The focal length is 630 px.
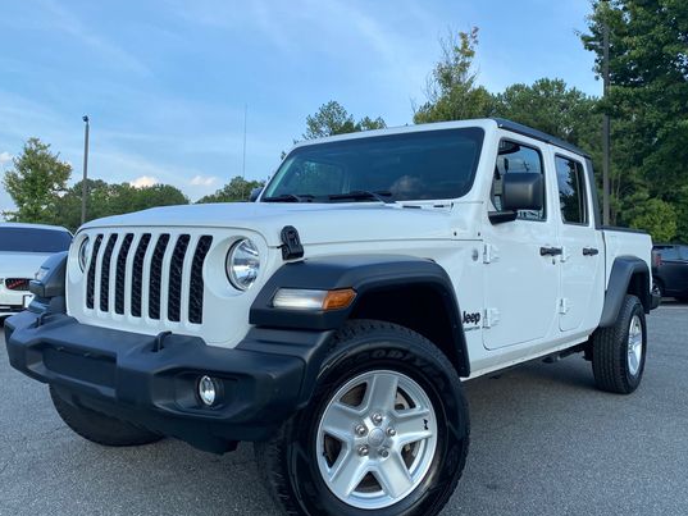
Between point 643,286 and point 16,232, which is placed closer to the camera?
point 643,286

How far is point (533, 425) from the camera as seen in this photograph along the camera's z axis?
4.24m

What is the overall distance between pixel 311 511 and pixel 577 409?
10.0 ft

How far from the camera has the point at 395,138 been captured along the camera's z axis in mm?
3776

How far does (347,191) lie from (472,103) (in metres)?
10.8

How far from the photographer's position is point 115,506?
282 centimetres

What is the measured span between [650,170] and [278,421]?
655 inches

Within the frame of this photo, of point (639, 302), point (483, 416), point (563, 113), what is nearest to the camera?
point (483, 416)

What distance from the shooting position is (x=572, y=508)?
2.92m

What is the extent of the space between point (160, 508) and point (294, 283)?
132 centimetres

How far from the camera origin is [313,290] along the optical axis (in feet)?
7.33

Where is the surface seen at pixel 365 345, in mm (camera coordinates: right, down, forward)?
(81, 325, 2361)

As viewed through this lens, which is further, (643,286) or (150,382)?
(643,286)

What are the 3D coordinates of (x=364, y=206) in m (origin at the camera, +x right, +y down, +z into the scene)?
(0.09, -0.24, 2.94)

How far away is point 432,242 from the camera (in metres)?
2.89

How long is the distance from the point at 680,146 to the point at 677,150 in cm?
18

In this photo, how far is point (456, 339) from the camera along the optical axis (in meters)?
2.84

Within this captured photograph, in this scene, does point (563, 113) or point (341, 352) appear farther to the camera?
point (563, 113)

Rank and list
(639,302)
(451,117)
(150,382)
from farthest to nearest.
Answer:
(451,117), (639,302), (150,382)

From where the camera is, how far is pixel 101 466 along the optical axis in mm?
3282

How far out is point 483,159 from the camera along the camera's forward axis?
11.1 ft

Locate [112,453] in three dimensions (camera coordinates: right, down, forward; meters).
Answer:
(-1.28, 1.08, 3.46)

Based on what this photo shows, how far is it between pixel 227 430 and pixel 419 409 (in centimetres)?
86
